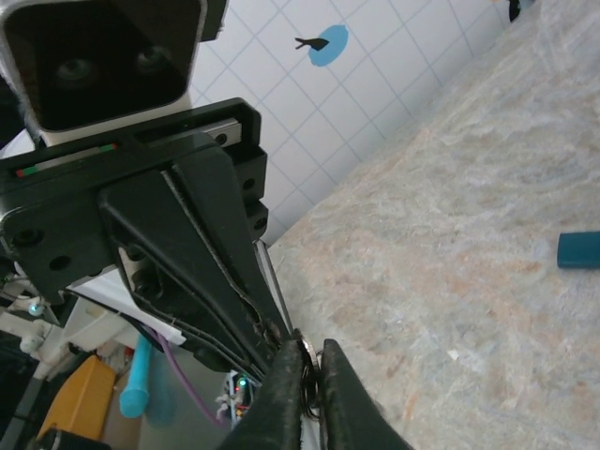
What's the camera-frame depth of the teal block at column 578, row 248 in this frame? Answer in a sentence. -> Measured from the camera, the teal block at column 578, row 248 is 13.2 inches away.
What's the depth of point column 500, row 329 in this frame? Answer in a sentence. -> Measured from the camera, point column 500, row 329 is 13.8 inches away.
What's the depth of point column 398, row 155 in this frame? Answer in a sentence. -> Measured from the camera, point column 398, row 155 is 25.4 inches away.
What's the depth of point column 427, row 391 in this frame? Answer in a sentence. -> Measured from the camera, point column 427, row 391 is 14.2 inches away.
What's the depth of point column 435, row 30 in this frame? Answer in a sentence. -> Measured from the camera, point column 435, row 30 is 27.4 inches away.
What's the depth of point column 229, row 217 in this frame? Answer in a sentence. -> Measured from the camera, point column 229, row 217 is 4.7 inches away.
